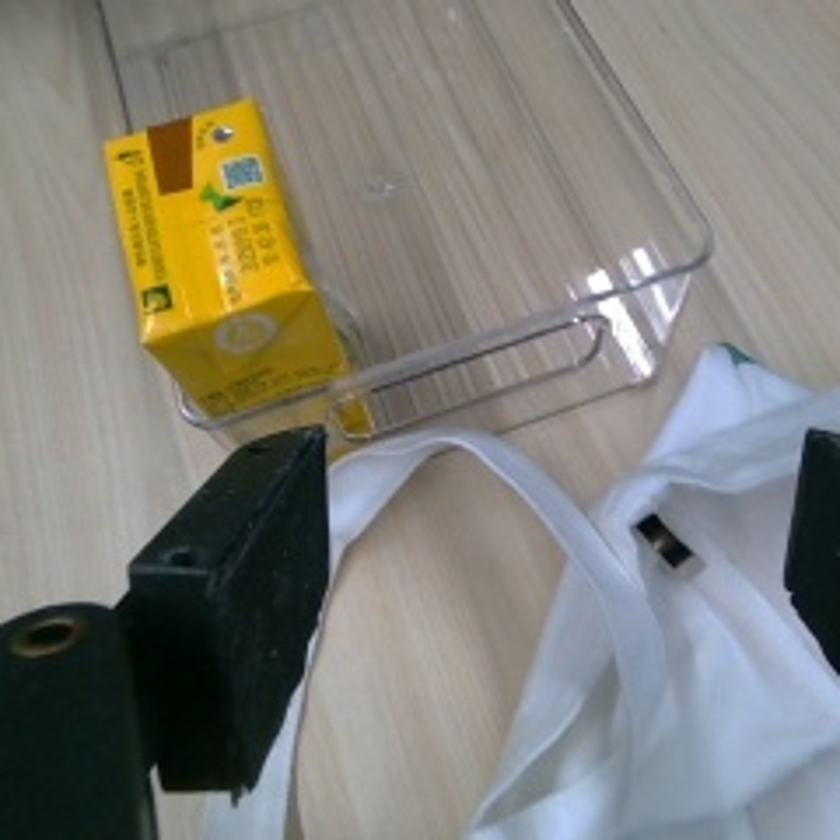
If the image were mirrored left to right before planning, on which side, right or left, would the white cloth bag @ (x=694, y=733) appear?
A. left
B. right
A
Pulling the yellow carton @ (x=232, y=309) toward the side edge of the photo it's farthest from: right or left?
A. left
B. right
B
